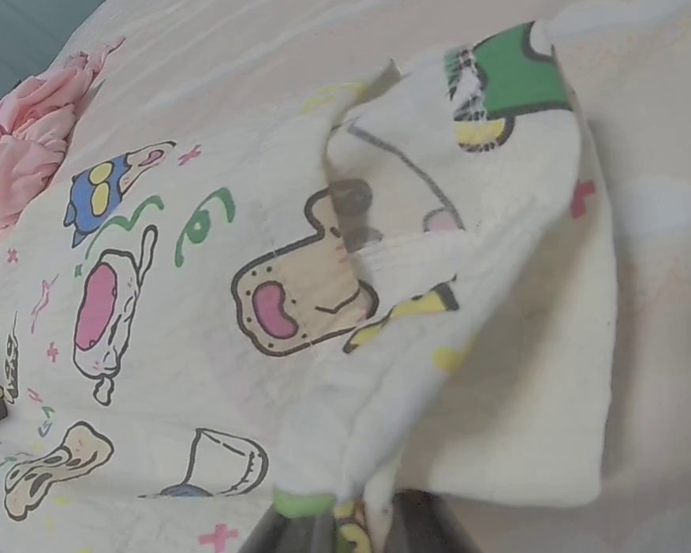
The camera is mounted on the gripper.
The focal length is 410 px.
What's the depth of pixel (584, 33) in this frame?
109 mm
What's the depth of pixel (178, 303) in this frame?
90 mm
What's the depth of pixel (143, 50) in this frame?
373 mm
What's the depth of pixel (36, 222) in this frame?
147 mm
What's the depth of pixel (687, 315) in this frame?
71 mm
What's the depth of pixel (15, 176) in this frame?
317 mm
